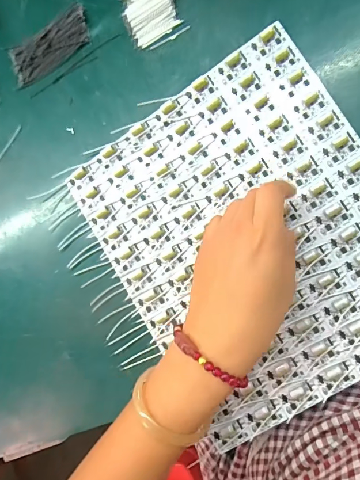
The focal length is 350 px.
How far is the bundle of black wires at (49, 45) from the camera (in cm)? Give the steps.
Edges: (14, 71), (86, 20)
Actual size ≈ 8.6 cm
Size in the image = √((86 − 14)² + (71 − 20)²) = 88 px
Distance = focal length × actual size ÷ size in the image = 350 × 8.6 ÷ 88 = 34.2 cm
